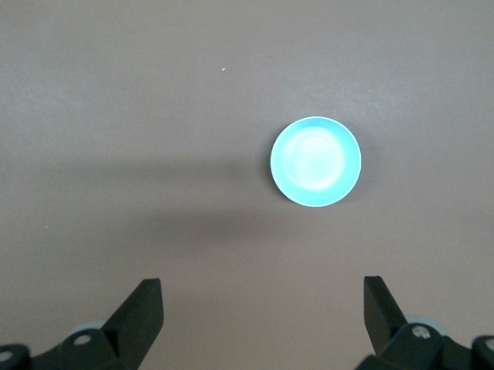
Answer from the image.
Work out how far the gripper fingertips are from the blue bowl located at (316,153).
33.3 centimeters.
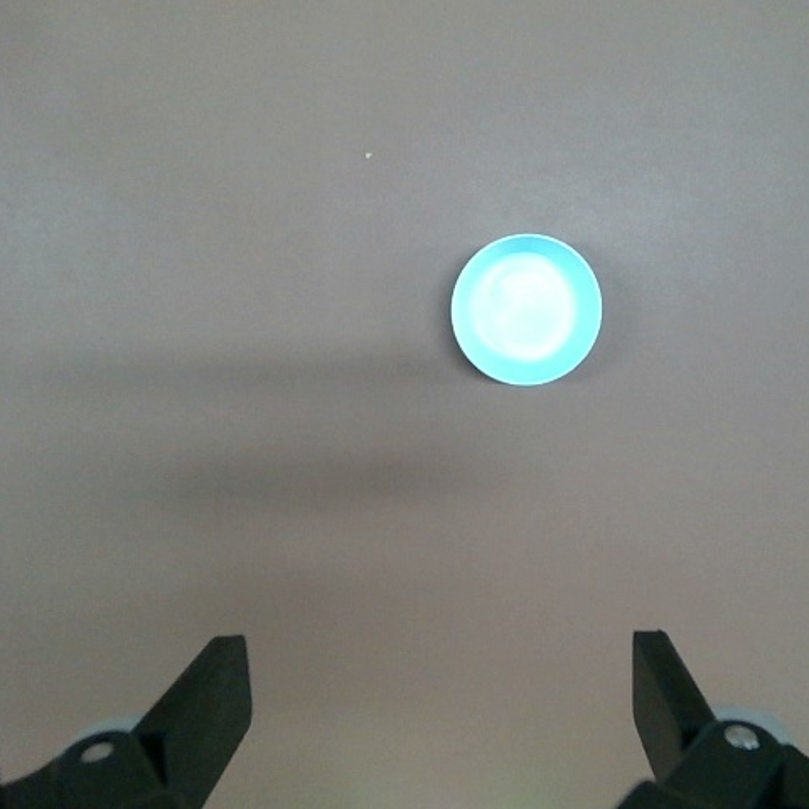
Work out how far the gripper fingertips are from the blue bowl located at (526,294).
41.9 centimeters.
